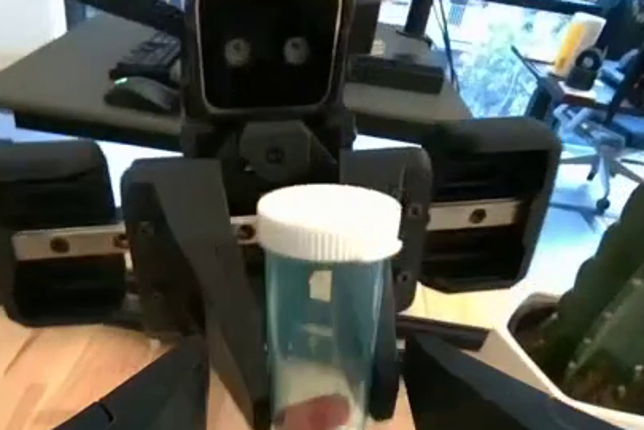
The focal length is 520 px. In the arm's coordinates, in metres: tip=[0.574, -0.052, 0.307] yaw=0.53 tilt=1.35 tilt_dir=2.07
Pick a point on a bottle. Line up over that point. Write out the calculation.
Bottle: at (328, 346)
Where the gripper would land: (316, 352)
Offset right in the picture ≈ 0.000 m
Offset up in the picture ≈ -0.008 m
Picture right, in the arm's axes = (cos(yaw), sin(yaw)) = (cos(0.53), sin(0.53)) = (0.863, 0.506)
Picture up, in the arm's axes = (-sin(yaw), cos(yaw)) = (-0.506, 0.863)
Move = offset right × picture right + offset up × picture up = 0.000 × (0.863, 0.506) + (-0.008) × (-0.506, 0.863) = (0.004, -0.007) m
New position = tip + move = (0.574, -0.052) + (0.004, -0.007) = (0.578, -0.059) m
Length of the move = √(0.004² + (-0.007)²) = 0.008 m
Lined up to begin with (within 0.02 m)? 0.008 < 0.02, so yes
